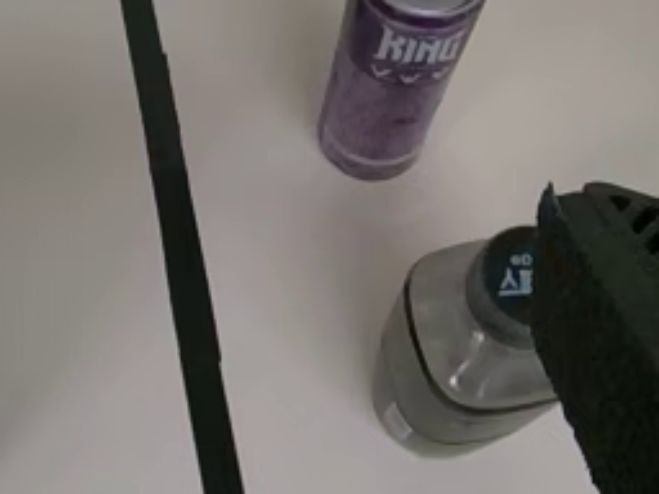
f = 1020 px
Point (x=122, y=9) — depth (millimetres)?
approximately 563 millimetres
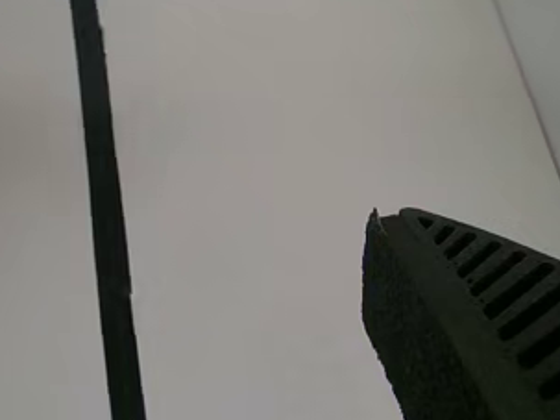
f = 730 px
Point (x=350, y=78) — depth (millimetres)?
approximately 507 millimetres
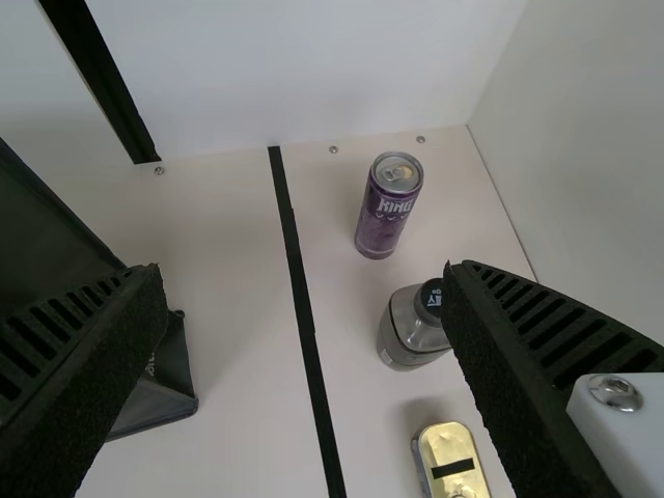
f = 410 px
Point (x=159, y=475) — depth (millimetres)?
approximately 412 millimetres
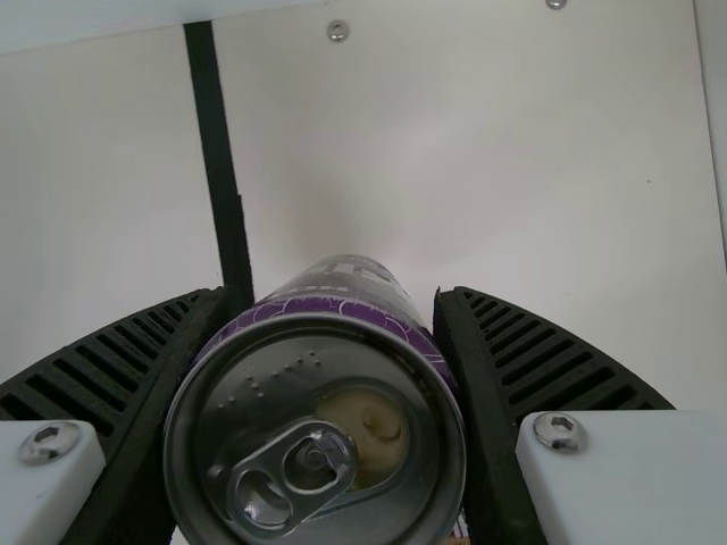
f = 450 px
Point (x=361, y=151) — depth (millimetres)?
approximately 280 millimetres
